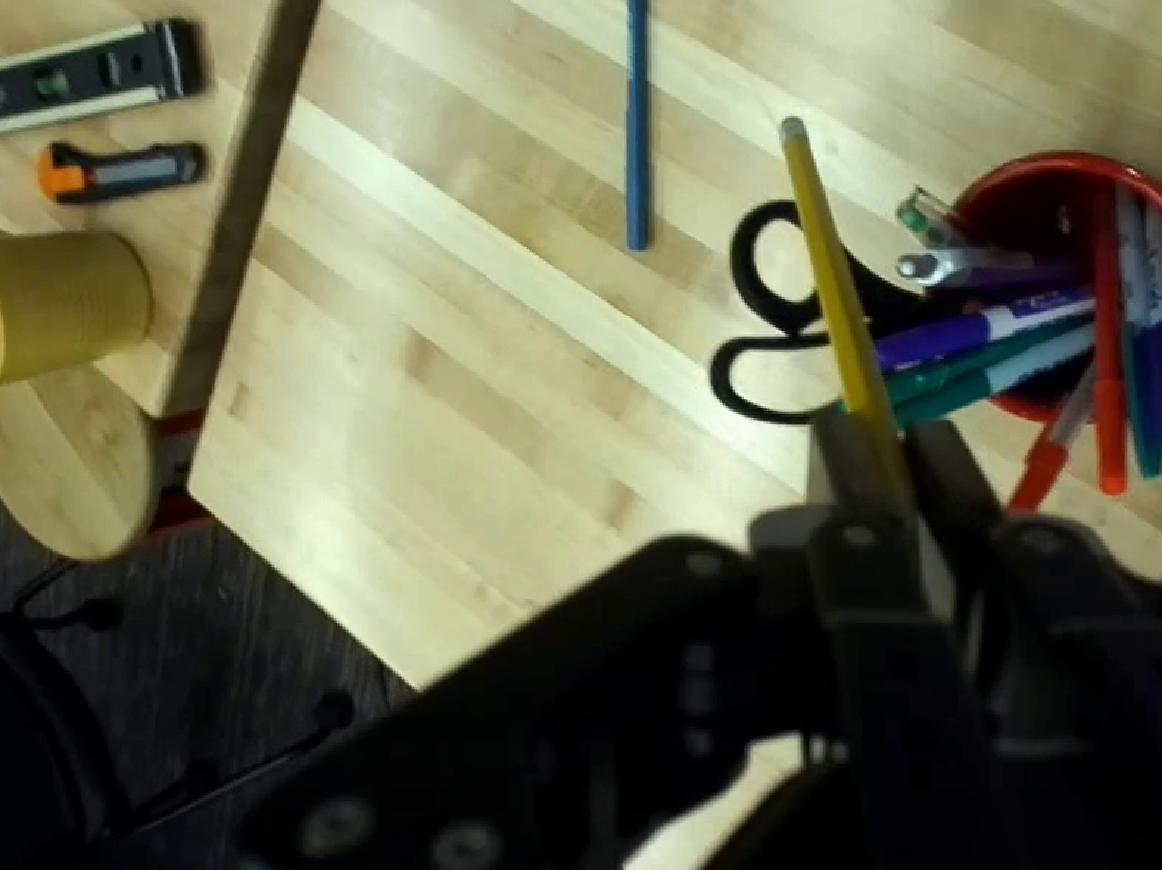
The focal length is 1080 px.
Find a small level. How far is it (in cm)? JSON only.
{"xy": [55, 77], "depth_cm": 65.4}
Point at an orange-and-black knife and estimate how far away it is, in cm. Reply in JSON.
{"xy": [130, 171], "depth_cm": 64.5}
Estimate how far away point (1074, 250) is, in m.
0.388
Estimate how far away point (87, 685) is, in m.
2.419
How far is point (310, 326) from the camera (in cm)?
62.8
